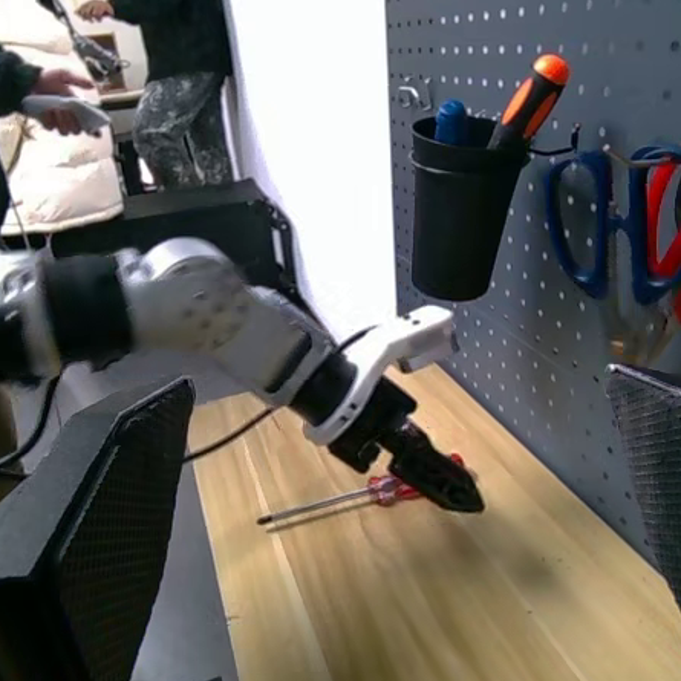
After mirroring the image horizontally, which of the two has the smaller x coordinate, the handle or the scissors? The scissors
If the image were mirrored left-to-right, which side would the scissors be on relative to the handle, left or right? Left
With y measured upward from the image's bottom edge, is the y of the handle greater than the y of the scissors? Yes
